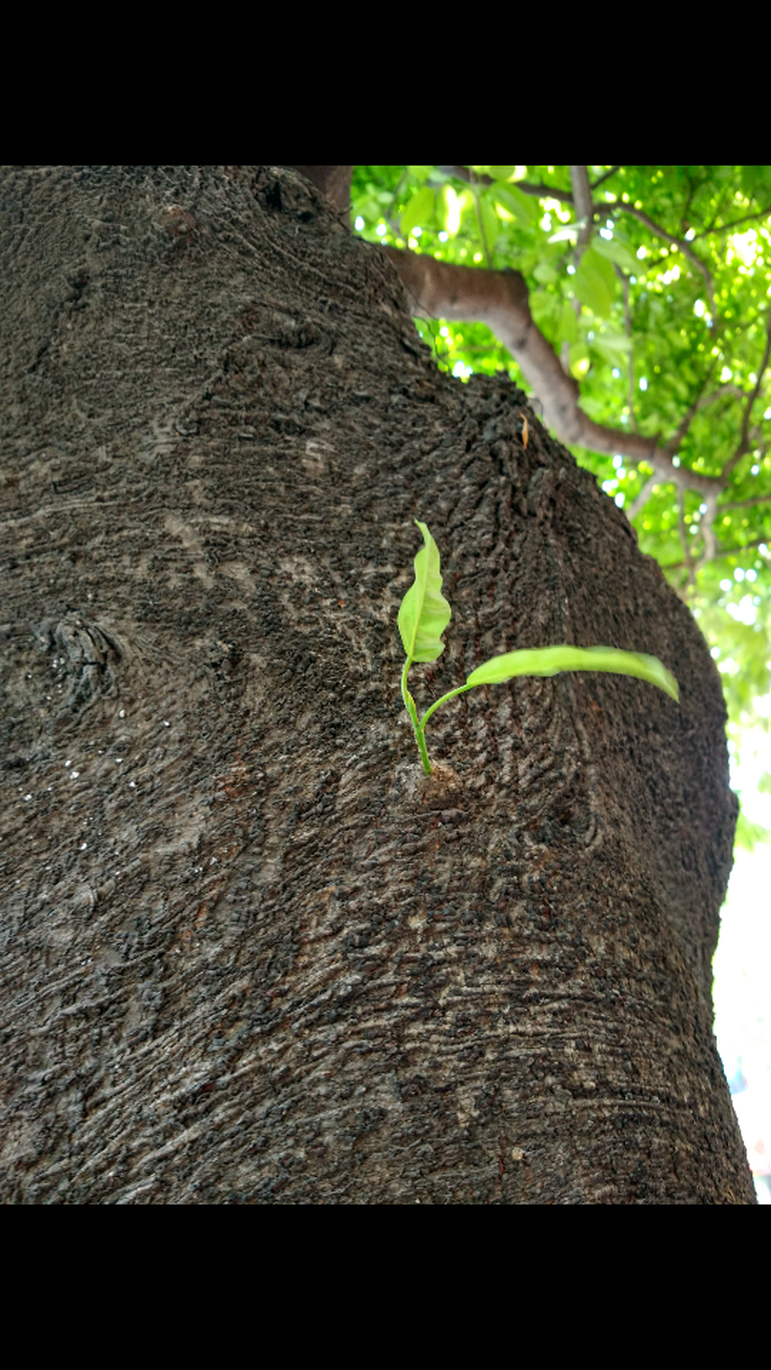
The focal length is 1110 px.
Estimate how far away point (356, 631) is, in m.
0.553
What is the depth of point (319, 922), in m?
0.471
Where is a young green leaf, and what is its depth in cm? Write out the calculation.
Position in the image: (574, 664)
Edge pixels: (477, 667), (674, 678)
Size in the image = √((674 − 477)² + (678 − 667)²) = 197 px
Physical size ≈ 6.8 cm
Depth = focal length × physical size / size in the image = 1110 × 6.8 / 197 = 38.3 cm
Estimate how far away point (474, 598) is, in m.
0.581
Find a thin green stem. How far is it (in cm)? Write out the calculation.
Position in the image: (414, 718)
Edge pixels: (404, 662), (427, 774)
Size in the image = √((427 − 404)² + (774 − 662)²) = 114 px
Physical size ≈ 4.7 cm
Depth = focal length × physical size / size in the image = 1110 × 4.7 / 114 = 45.8 cm
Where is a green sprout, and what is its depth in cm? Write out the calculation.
Position in the image: (499, 670)
Edge pixels: (399, 627), (678, 692)
Size in the image = √((678 − 399)² + (692 − 627)²) = 286 px
Physical size ≈ 11.3 cm
Depth = focal length × physical size / size in the image = 1110 × 11.3 / 286 = 43.9 cm
